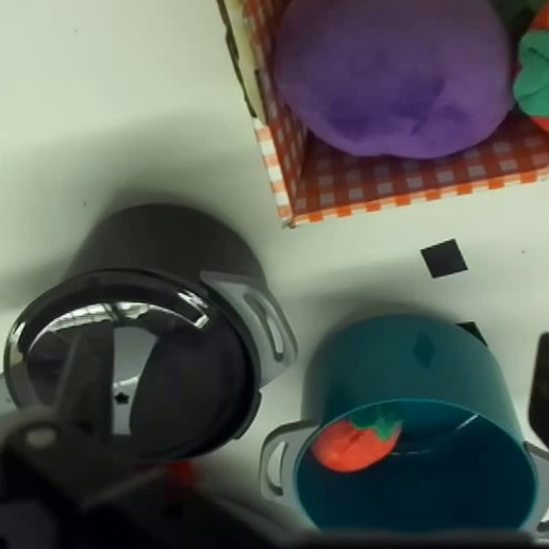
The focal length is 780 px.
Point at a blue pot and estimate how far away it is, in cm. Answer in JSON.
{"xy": [403, 363], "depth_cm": 38.1}
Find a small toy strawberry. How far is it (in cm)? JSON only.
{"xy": [355, 445], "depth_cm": 41.0}
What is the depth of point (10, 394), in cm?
37.7
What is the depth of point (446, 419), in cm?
44.7
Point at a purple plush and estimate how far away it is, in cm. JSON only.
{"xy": [392, 62], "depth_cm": 24.8}
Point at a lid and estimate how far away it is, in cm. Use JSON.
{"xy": [180, 380], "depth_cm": 35.6}
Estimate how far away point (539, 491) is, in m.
0.365
